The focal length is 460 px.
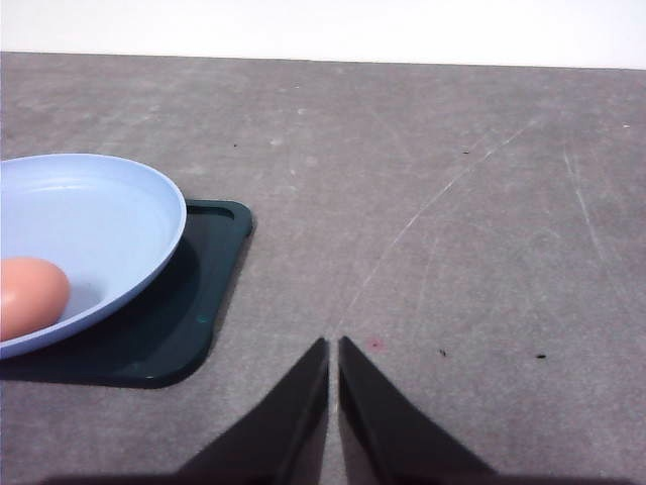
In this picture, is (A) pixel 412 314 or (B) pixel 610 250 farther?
(B) pixel 610 250

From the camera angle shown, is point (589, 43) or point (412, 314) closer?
point (412, 314)

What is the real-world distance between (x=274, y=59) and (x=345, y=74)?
0.122 metres

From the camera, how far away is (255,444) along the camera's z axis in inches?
2.85

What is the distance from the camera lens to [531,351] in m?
0.257

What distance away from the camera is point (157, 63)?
0.663 meters

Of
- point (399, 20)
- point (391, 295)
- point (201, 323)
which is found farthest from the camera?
point (399, 20)

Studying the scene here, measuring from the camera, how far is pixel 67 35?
68.1 centimetres

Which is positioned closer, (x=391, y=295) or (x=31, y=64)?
(x=391, y=295)

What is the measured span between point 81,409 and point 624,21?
774mm

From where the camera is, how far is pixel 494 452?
210 millimetres

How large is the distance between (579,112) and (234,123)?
39.9 cm

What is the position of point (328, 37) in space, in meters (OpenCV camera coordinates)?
(-0.005, -0.296, 0.667)

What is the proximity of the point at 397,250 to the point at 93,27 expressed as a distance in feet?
2.019

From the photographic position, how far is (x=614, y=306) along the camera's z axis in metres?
0.285

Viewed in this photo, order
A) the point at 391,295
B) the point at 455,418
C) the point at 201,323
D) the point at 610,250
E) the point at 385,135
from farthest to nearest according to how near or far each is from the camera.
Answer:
the point at 385,135, the point at 610,250, the point at 391,295, the point at 201,323, the point at 455,418

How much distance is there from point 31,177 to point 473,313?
335mm

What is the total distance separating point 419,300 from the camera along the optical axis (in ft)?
0.940

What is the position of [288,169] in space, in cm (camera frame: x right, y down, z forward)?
(-4.0, -6.6, 42.0)

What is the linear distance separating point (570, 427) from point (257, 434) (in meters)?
0.201

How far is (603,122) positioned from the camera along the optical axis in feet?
1.687

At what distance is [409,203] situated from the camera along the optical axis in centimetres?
37.7

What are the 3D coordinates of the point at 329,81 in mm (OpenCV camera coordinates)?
(-3, -215, 614)
